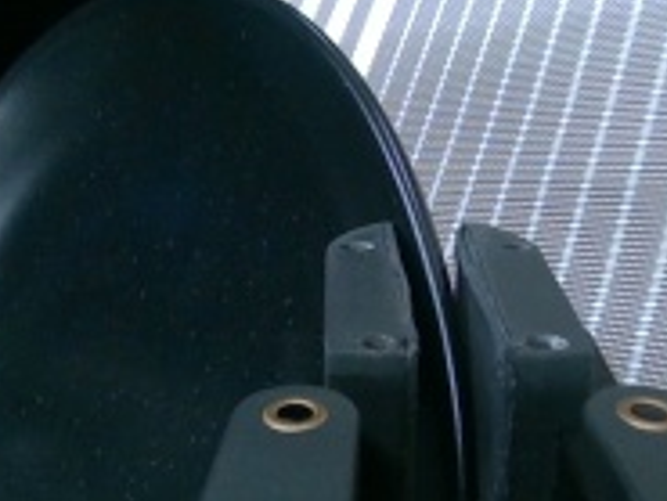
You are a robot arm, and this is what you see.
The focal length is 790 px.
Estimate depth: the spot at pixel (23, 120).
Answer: 216 millimetres
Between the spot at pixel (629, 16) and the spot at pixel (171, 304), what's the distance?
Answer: 155 millimetres
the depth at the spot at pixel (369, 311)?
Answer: 83 millimetres
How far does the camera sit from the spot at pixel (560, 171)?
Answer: 218 millimetres
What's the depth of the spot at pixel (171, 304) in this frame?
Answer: 178 millimetres
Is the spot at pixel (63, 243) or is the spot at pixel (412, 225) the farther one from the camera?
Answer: The spot at pixel (63, 243)
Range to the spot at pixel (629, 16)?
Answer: 226 millimetres
